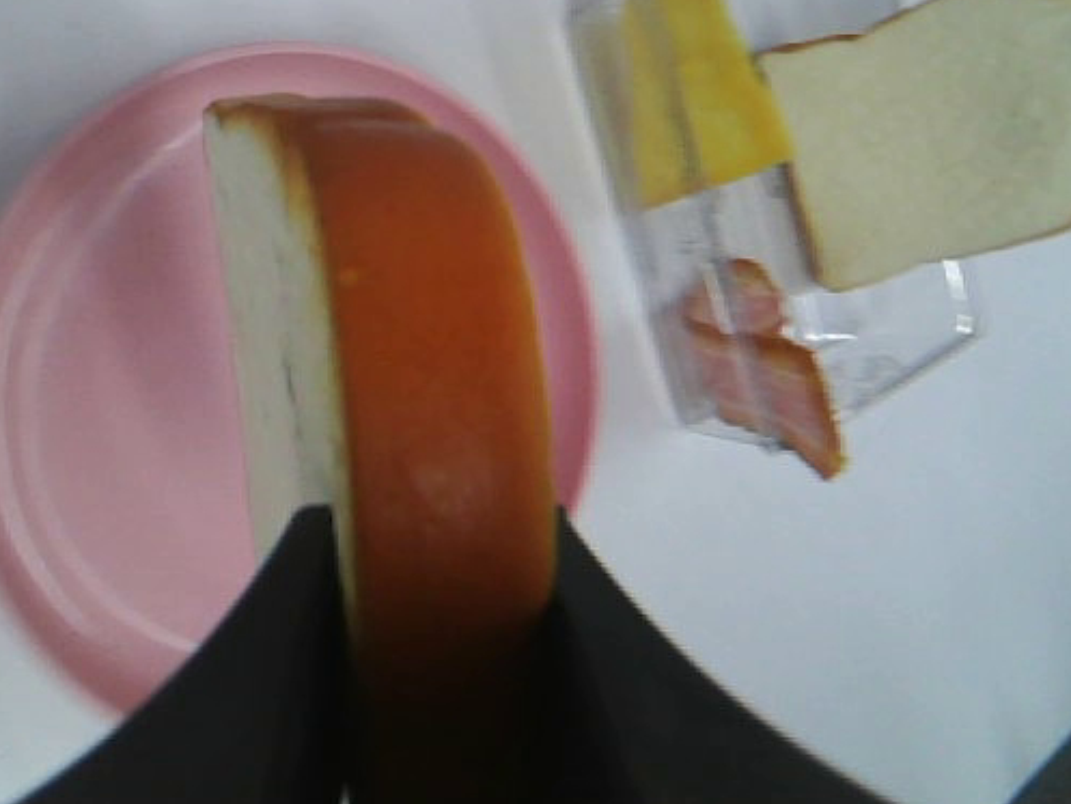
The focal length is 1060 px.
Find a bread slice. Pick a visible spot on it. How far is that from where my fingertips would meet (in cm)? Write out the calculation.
Where the fingertips would meet: pixel (420, 580), depth ≈ 12.1 cm
Bread slice: pixel (951, 128), depth ≈ 40.9 cm
Forward = object depth − fingertip depth = 40.9 − 12.1 = 28.8 cm
Right of the fingertips ≈ 20.2 cm
Down from the fingertips ≈ -9.8 cm
Total distance = √(forward² + right² + down²) = √(28.8² + 20.2² + (-9.8)²) = 36.5 cm
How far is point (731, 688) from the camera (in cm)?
43.4
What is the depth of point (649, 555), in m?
0.416
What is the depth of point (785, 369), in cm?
36.3
